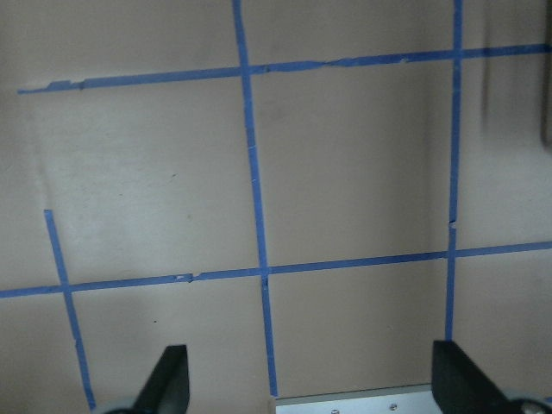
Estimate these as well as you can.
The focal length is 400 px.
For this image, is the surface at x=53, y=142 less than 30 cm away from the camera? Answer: No.
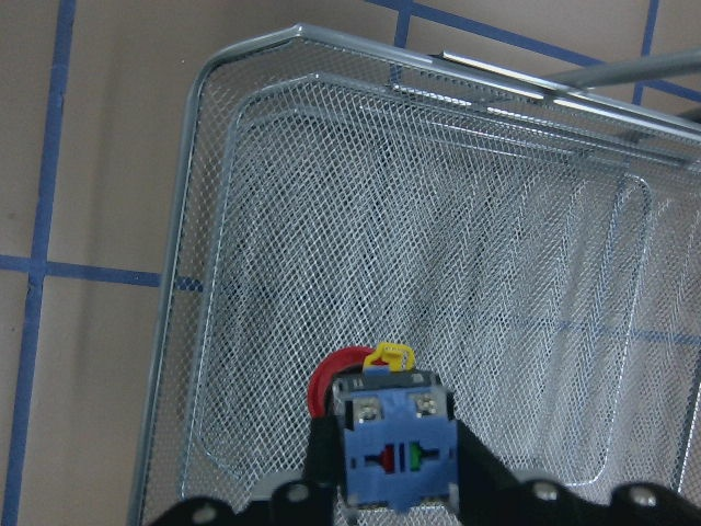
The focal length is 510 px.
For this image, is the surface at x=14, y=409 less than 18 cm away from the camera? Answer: No.
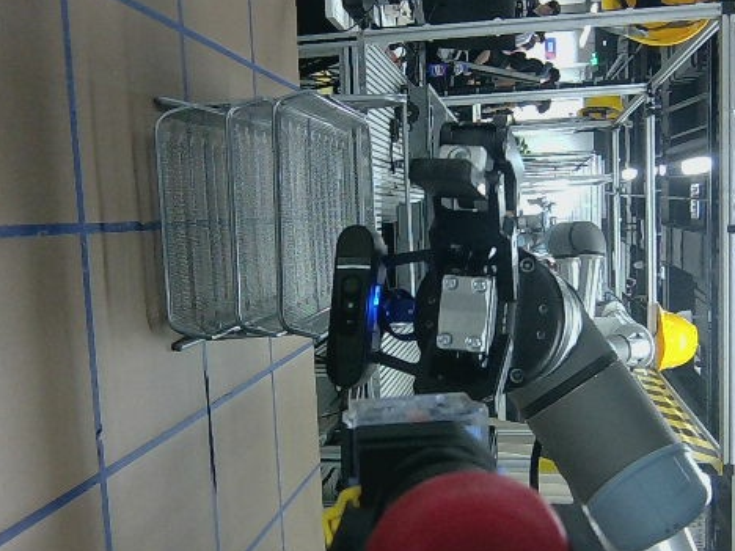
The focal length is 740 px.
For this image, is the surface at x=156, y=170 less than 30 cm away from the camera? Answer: No.
